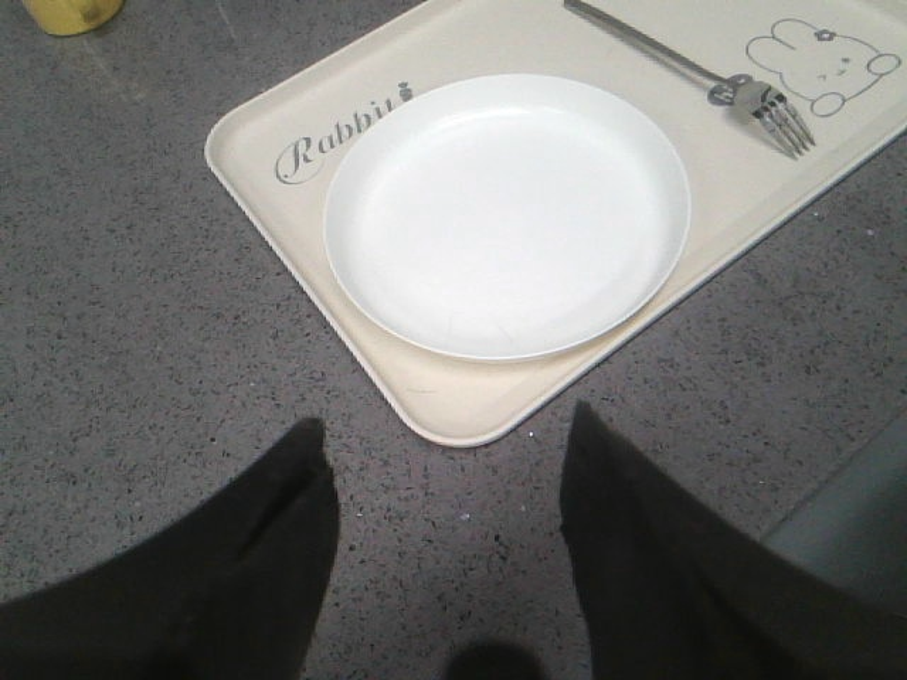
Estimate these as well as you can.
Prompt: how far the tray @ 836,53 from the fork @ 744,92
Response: 0.063m

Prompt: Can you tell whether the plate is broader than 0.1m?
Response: yes

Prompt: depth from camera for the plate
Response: 0.364m

